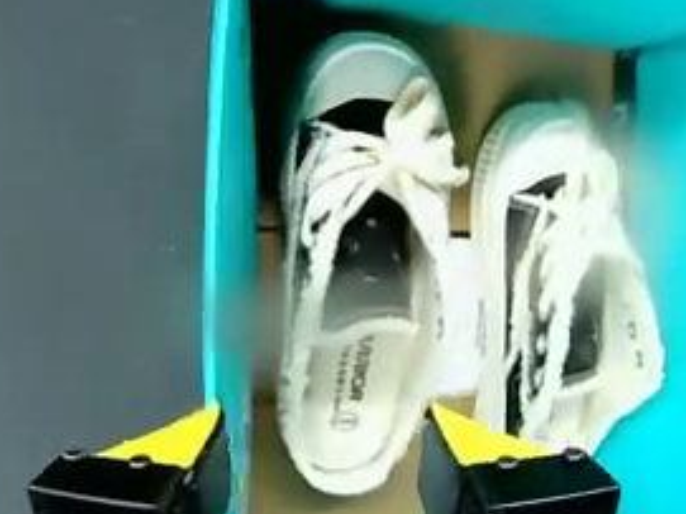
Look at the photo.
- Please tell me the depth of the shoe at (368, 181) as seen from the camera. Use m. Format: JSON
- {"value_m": 0.240}
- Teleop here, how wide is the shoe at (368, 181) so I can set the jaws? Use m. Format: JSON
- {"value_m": 0.071}
